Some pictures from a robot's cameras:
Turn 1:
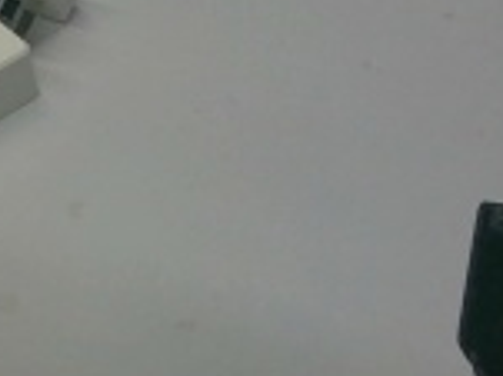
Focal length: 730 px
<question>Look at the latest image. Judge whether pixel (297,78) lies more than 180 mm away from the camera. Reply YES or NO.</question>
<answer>YES</answer>
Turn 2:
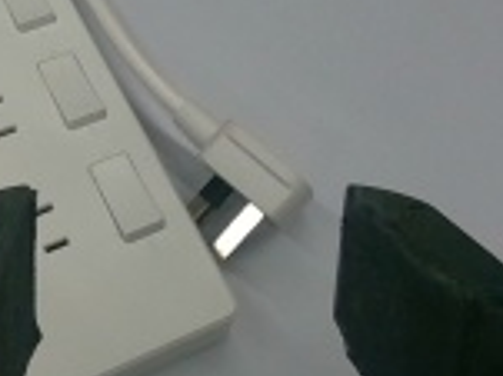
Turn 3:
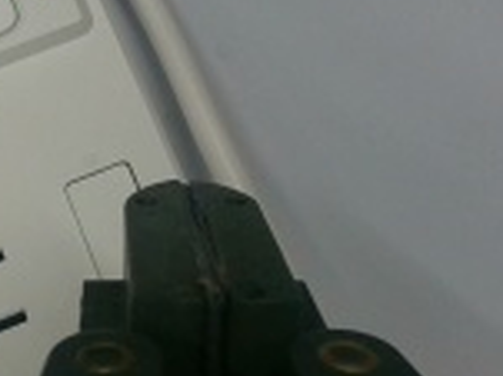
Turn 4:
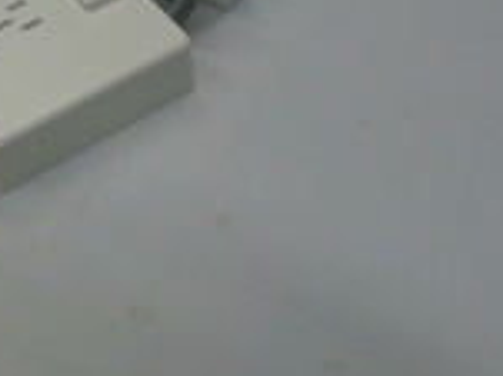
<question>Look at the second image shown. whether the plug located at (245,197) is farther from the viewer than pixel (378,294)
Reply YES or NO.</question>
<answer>YES</answer>
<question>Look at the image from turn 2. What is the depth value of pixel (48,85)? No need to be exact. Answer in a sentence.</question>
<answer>Pixel (48,85) sits 240 mm from the camera.</answer>
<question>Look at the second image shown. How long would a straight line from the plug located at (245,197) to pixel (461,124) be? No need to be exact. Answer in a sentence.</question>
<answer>The estimated distance from pixel (461,124) to the plug located at (245,197) is 109 mm.</answer>
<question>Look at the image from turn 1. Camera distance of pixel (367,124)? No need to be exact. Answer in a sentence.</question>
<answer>From the look of it, pixel (367,124) is 295 mm from the camera.</answer>
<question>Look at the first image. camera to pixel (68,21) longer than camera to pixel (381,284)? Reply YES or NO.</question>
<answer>YES</answer>
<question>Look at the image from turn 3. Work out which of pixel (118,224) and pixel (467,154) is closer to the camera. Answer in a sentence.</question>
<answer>Between pixel (467,154) and pixel (118,224), the nearer to the camera turns out to be pixel (118,224).</answer>
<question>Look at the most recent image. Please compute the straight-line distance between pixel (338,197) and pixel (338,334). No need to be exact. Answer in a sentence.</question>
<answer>Taking depth into account, pixel (338,197) and pixel (338,334) are 50 mm apart.</answer>
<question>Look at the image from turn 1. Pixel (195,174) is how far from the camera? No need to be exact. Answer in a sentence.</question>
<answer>The distance between the lens and pixel (195,174) is 269 mm.</answer>
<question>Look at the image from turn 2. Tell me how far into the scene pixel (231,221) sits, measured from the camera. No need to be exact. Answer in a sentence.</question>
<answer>From the lens, pixel (231,221) is about 242 mm away.</answer>
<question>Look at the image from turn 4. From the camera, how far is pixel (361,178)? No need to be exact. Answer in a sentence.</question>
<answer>Seen from the camera, pixel (361,178) lies at a depth of 258 mm.</answer>
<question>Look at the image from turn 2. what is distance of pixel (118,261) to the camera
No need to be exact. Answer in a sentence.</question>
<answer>Looking through the camera, pixel (118,261) is about 218 mm away.</answer>
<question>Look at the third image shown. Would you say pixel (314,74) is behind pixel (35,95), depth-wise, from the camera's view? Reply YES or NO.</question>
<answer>YES</answer>
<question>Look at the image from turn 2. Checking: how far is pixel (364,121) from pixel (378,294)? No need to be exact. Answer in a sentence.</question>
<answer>The Euclidean distance from pixel (364,121) to pixel (378,294) measures 203 mm.</answer>
